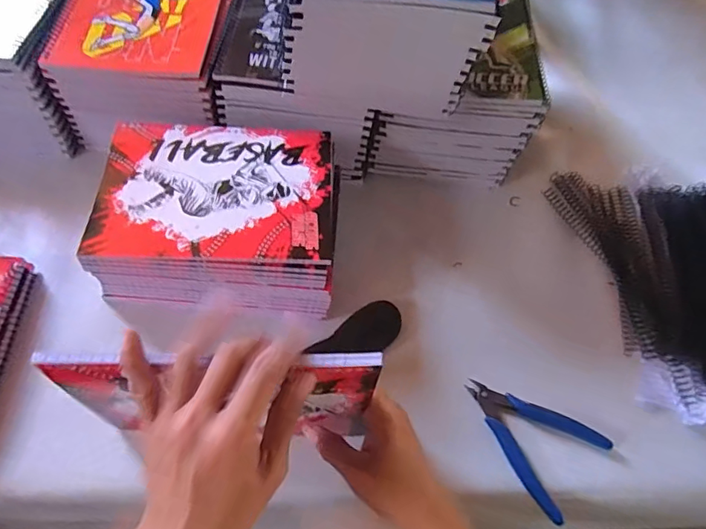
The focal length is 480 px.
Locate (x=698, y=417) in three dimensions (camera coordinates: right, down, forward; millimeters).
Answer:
(302, 134, 419)

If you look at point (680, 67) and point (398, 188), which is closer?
point (398, 188)

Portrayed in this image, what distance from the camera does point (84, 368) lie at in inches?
10.99

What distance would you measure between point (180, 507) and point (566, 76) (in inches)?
26.43

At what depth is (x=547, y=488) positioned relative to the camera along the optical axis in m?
0.39

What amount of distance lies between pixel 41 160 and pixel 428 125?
0.42m

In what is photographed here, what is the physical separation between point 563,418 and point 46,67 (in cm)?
55.8

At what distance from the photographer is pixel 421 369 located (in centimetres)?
43.3

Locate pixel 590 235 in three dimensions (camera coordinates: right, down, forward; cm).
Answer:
(25.6, -3.2, 51.8)

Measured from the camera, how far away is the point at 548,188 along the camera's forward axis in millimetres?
539

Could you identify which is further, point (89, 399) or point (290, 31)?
point (290, 31)

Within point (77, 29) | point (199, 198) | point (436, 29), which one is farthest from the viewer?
point (77, 29)

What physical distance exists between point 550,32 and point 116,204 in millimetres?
643

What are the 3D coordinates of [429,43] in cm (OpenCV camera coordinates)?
(6.0, -17.5, 37.9)

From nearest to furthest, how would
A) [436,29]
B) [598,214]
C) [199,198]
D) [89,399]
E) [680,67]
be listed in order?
[89,399], [436,29], [199,198], [598,214], [680,67]

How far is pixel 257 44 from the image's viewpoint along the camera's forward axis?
0.48 meters

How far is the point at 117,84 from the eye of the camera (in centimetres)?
46.6

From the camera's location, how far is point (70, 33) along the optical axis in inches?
18.04

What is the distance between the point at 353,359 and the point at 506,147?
0.33m

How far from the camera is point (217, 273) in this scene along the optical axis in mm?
399

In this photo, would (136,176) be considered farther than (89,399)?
Yes

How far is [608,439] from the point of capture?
40.6 centimetres

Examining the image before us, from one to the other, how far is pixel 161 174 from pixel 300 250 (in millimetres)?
145
